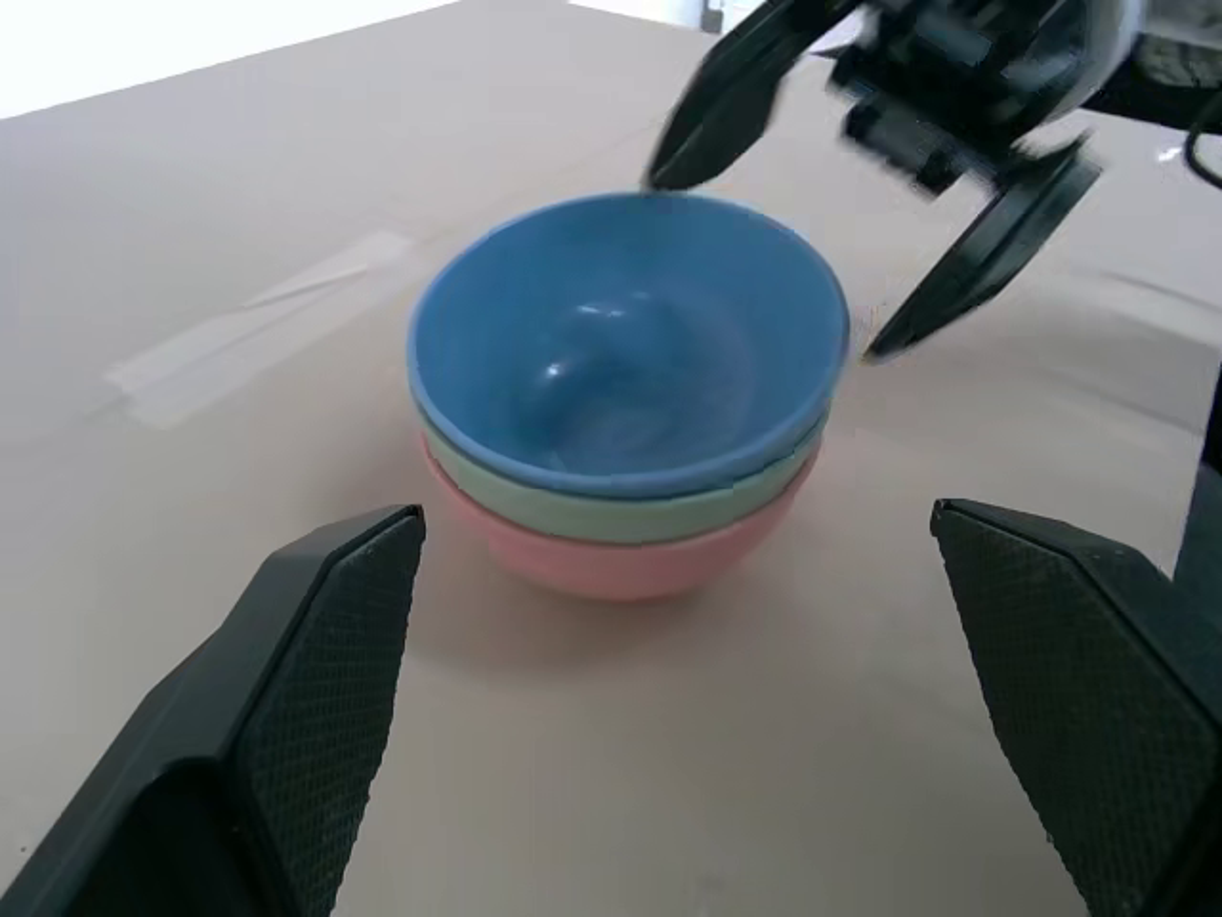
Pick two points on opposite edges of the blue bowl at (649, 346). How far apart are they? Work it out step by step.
True span ≈ 12.6 cm
Endpoints: (409, 346), (846, 346)
Span in the image = 846 − 409 = 437 px
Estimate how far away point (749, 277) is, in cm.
25.8
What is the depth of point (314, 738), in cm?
6.7
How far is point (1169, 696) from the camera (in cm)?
6.0
